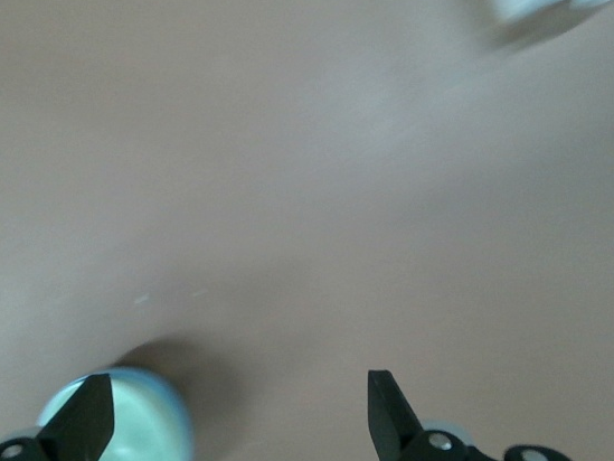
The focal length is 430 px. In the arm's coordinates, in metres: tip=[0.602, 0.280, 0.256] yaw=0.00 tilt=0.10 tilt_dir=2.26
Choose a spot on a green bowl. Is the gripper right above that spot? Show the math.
Green bowl: at (126, 450)
Where the gripper would land: (273, 273)
Gap right in the image ≈ -0.122 m
Gap up in the image ≈ -0.137 m
Image right, in the arm's axes = (cos(yaw), sin(yaw)) = (cos(0.00), sin(0.00)) = (1.000, 0.000)
Image up, in the arm's axes = (-sin(yaw), cos(yaw)) = (0.000, 1.000)
Move = gap right · image right + gap up · image up = -0.122 · (1.000, 0.000) + (-0.137) · (0.000, 1.000) = (-0.122, -0.137) m
New position = tip + move = (0.602, 0.280) + (-0.122, -0.137) = (0.480, 0.143) m
Distance to move = √((-0.122)² + (-0.137)²) = 0.183 m
Lined up (within 0.02 m)? 0.183 ≥ 0.02, so no
